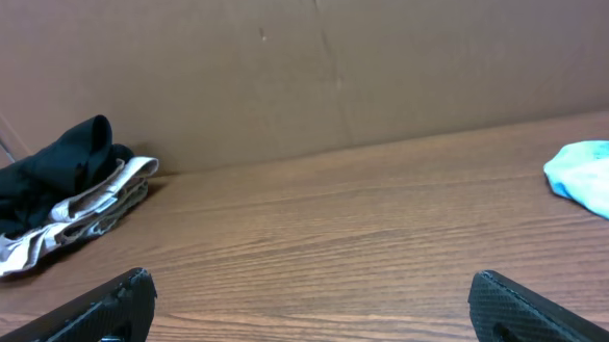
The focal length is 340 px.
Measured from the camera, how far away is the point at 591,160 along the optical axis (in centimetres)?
37.4

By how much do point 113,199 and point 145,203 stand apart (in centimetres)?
8.6

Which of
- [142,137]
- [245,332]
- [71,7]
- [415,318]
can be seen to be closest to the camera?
[415,318]

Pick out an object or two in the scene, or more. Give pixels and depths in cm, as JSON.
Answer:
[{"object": "brown cardboard wall", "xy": [314, 62], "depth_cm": 57.2}, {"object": "blue shirt", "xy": [606, 180], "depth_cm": 34.6}]

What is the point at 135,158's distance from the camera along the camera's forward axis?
0.69 m

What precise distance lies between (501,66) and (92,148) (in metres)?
0.72

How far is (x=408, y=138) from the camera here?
2.012ft

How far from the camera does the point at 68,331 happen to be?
0.06 meters

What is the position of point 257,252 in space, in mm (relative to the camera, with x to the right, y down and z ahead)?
(-60, 104, 437)

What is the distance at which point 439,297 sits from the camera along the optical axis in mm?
302

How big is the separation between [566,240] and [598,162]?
118 millimetres

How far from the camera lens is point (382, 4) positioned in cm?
50.3

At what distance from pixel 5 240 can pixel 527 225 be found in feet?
2.38

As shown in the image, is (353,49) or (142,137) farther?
(142,137)

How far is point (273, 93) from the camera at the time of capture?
61.6cm

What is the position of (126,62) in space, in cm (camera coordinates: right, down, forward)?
(-34.1, -20.8, 64.6)

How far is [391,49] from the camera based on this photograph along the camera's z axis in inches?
21.10

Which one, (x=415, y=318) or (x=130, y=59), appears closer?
(x=415, y=318)
